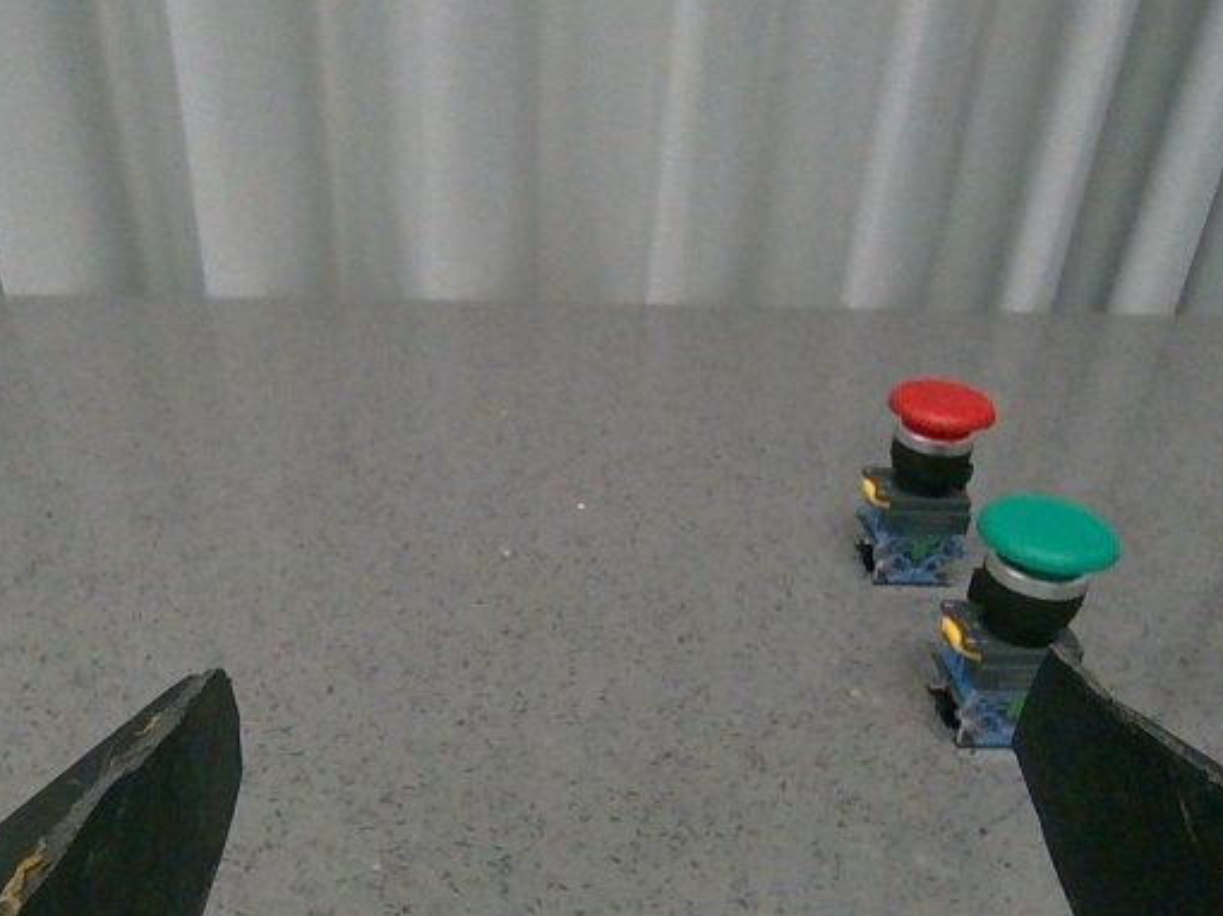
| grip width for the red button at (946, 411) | 36 mm |
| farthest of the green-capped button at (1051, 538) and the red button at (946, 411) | the red button |
